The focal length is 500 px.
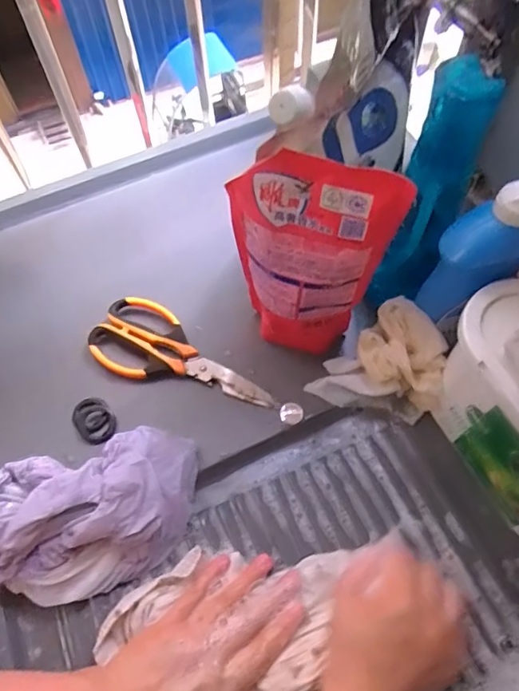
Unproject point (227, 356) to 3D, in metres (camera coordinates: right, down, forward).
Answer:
(-0.034, 0.011, 0.535)

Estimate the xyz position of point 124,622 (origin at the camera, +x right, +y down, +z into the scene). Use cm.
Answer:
(-10.9, 22.3, 40.4)

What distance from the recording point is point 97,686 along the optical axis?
0.357 meters

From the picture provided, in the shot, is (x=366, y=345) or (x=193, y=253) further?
(x=193, y=253)

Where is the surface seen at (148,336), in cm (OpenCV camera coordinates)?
(-11.6, -1.0, 52.4)

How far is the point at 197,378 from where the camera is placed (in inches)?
20.02

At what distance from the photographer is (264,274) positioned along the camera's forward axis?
44.9 centimetres

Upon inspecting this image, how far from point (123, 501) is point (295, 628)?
6.73 inches

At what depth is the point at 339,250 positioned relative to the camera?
0.389 m

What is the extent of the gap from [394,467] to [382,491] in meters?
0.028

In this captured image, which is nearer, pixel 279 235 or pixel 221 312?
pixel 279 235

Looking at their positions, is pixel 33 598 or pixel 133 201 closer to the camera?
pixel 33 598

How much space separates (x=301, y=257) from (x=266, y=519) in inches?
9.40

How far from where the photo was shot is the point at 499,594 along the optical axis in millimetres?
434

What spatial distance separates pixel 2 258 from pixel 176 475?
34.3 centimetres

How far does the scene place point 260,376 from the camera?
1.710 ft

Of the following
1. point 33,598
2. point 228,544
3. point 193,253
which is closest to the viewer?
point 33,598

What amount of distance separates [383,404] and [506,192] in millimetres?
230

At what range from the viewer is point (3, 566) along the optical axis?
39.4 centimetres

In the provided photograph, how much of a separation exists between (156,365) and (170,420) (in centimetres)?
5.8

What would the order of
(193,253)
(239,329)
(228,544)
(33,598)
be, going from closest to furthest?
(33,598), (228,544), (239,329), (193,253)

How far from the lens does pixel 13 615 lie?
41.9 centimetres

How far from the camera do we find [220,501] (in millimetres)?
471
